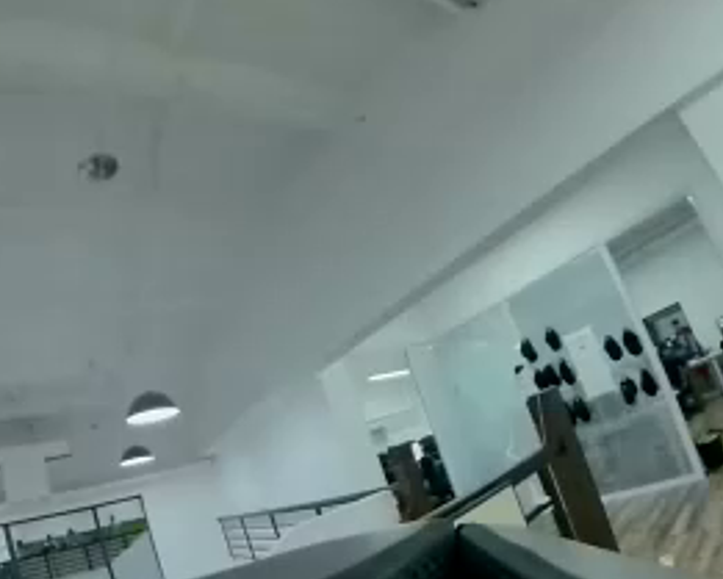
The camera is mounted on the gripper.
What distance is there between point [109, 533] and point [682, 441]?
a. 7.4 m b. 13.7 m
a.
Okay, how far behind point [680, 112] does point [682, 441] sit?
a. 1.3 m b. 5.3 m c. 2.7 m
a.
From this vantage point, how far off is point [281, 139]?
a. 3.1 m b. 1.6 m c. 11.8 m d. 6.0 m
a.
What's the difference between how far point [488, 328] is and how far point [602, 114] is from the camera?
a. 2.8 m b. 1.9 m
a.
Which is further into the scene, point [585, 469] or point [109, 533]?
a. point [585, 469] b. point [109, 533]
b.
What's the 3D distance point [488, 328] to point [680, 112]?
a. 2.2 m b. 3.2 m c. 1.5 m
b.
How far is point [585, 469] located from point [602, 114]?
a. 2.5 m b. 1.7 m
b.
